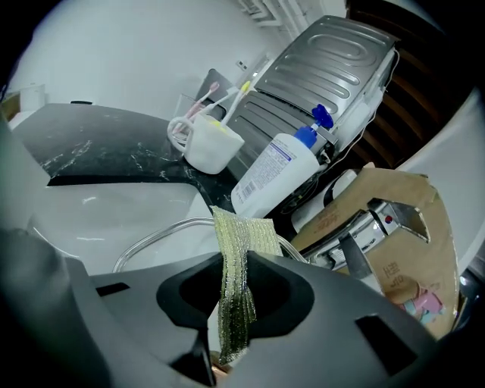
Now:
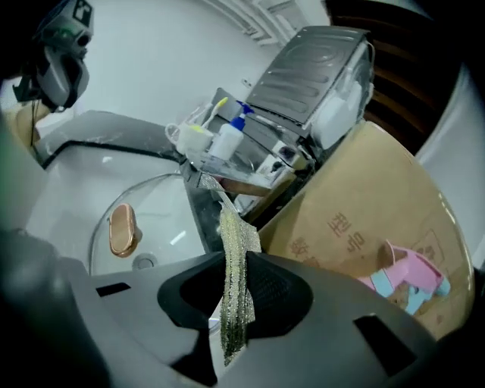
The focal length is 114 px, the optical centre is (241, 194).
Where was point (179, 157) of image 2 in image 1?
[196, 176]
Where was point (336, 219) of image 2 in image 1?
[390, 264]
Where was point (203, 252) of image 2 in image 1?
hidden
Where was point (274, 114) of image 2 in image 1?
[295, 108]
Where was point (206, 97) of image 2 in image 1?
[196, 79]
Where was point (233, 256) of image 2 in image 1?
on the gripper
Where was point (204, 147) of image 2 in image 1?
[232, 157]
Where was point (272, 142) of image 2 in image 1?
hidden
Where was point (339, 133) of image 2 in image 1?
[354, 137]
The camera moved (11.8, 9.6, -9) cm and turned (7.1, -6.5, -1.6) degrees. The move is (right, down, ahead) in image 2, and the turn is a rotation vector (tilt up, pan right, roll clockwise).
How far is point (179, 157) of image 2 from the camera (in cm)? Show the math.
In image 1: (196, 176)
Lens distortion: too large to triangulate
Depth ≈ 30.0 cm
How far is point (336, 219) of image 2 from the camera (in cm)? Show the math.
In image 1: (390, 264)
Lens distortion: too large to triangulate
Depth ≈ 12.8 cm
